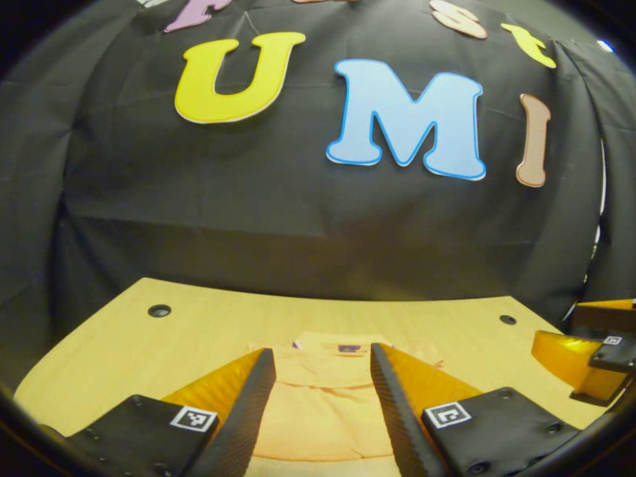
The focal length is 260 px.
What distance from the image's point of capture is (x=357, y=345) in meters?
0.432

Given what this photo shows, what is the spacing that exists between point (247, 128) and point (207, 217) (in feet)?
0.862

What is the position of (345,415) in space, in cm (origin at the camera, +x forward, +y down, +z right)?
(26.7, 27.9, 3.7)

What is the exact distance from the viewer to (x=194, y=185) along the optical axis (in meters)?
0.557

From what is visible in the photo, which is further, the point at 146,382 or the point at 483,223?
the point at 483,223

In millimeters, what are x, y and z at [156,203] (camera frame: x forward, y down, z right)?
(564, -105, -428)

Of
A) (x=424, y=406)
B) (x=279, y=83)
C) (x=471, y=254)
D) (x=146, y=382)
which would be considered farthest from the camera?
(x=471, y=254)

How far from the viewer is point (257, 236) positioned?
580 mm

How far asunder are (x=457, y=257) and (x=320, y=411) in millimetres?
539

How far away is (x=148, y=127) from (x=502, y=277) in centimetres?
116.4

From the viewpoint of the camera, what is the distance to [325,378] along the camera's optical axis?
0.346 meters

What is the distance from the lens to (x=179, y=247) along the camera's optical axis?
0.589 m

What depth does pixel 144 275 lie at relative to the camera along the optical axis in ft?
2.002

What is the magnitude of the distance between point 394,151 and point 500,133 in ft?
1.139

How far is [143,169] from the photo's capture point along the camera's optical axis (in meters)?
0.547

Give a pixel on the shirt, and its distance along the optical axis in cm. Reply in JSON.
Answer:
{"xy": [321, 414], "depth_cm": 26.8}

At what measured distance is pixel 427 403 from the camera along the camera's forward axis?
7.0 centimetres

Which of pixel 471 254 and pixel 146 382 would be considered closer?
pixel 146 382
